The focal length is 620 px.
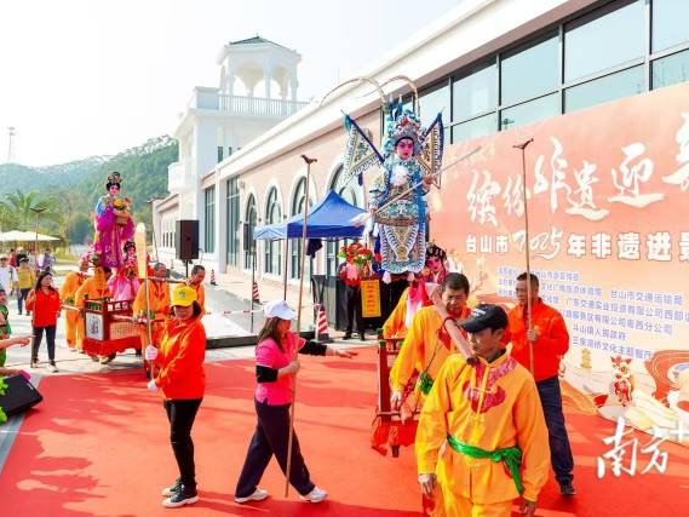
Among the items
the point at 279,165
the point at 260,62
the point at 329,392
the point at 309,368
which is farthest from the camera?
the point at 260,62

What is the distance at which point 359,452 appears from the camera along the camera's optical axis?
5.41m

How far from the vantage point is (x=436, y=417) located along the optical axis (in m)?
2.82

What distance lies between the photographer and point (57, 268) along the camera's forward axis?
42648 mm

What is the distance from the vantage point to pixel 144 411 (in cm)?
671

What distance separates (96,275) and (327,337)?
4.16m

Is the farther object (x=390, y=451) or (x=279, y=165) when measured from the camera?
(x=279, y=165)

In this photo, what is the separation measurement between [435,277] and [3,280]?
1201 cm

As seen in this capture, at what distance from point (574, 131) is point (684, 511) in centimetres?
406

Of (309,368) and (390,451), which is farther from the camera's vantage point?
(309,368)

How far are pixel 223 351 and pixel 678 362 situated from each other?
276 inches

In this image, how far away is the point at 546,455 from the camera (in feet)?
8.80

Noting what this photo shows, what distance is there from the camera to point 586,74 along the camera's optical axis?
7.47 metres

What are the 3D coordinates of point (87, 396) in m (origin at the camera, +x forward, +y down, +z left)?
(7.32, 1.62, 3.02)

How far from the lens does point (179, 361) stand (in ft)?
13.6

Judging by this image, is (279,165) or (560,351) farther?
(279,165)

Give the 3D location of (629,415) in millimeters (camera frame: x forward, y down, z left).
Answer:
(6203, 1559, -2818)

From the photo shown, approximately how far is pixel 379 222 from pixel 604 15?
12.1 ft

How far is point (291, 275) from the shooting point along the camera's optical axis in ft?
67.1

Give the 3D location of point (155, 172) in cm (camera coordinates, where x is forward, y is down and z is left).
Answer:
(6861, -947, 2080)

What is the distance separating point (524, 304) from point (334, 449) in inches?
83.7

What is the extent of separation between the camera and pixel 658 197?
19.2 feet

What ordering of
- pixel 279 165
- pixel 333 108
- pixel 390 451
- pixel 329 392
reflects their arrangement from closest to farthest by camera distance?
1. pixel 390 451
2. pixel 329 392
3. pixel 333 108
4. pixel 279 165
